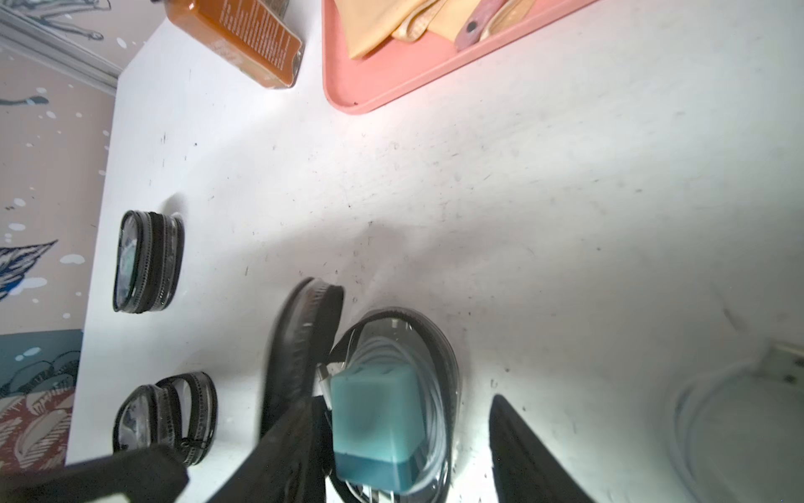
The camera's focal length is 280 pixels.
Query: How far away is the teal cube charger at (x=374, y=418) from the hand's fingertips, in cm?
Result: 4.0 centimeters from the fingertips.
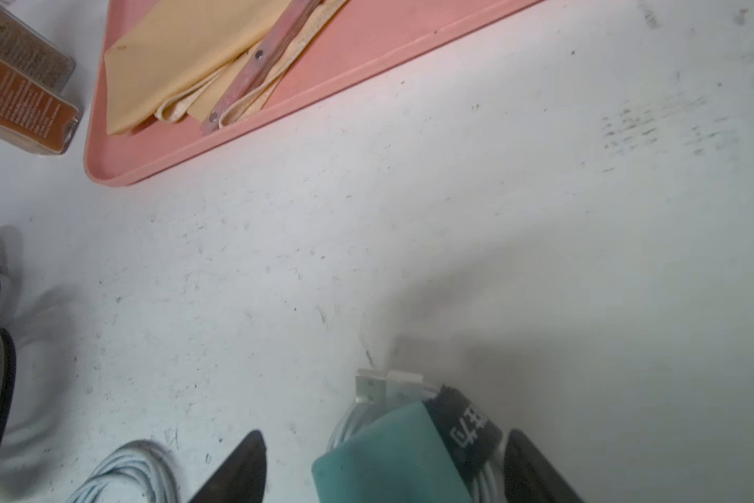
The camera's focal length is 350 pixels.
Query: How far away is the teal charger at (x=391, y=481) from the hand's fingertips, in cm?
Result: 1.5 centimeters from the fingertips.
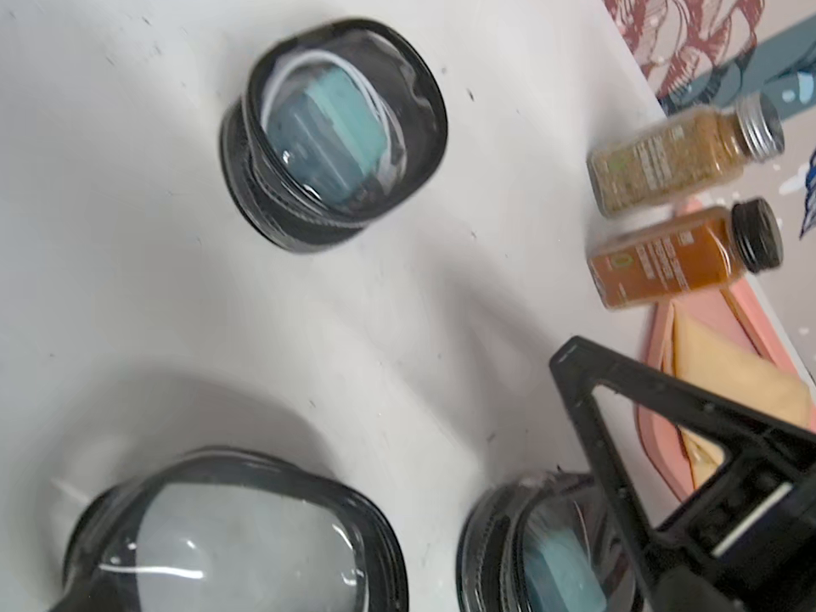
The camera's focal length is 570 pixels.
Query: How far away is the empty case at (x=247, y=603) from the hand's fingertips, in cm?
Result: 12.8 centimeters from the fingertips.
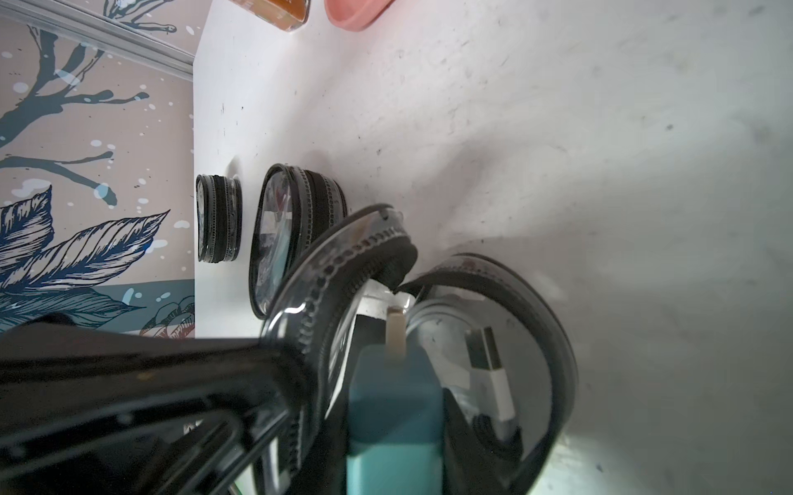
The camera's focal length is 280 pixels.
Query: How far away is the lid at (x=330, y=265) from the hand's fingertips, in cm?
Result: 5.6 centimeters from the fingertips.
